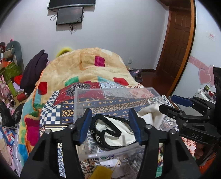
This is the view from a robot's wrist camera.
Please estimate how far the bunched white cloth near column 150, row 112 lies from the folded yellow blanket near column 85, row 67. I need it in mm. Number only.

520

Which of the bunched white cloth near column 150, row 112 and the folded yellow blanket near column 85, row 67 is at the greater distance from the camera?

folded yellow blanket

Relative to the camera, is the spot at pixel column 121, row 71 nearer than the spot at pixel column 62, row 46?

yes

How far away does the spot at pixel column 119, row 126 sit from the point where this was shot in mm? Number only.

200

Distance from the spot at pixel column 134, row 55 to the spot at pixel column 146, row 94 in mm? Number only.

1628

